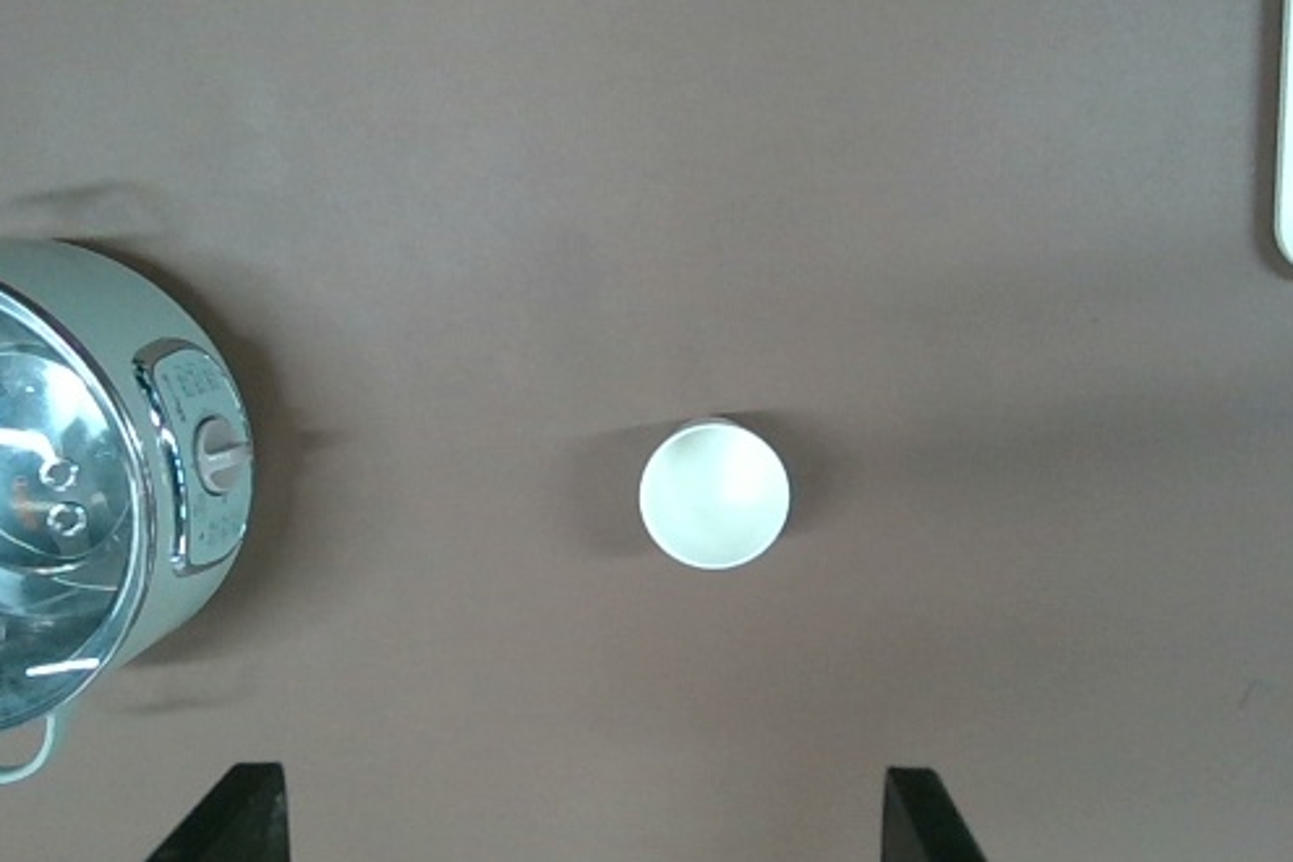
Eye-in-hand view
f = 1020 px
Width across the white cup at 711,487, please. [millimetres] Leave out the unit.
79

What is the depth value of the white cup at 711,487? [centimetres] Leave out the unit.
58.1

